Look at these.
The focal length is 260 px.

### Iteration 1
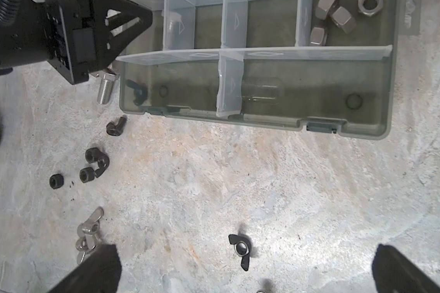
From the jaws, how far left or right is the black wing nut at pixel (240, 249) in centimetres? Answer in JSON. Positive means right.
{"right_cm": -0.2}
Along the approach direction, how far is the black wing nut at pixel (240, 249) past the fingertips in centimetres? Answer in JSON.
{"value_cm": 14.5}

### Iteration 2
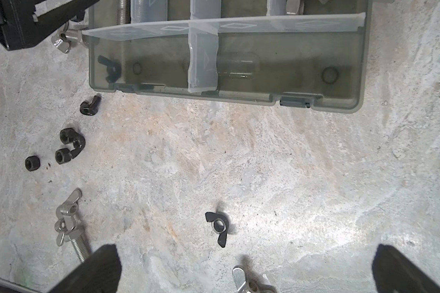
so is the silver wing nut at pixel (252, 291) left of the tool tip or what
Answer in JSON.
{"value": false}
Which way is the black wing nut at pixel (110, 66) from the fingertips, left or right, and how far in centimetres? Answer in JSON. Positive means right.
{"right_cm": -16.7}
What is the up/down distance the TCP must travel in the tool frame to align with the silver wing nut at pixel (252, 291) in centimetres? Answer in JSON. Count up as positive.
{"up_cm": -21.1}
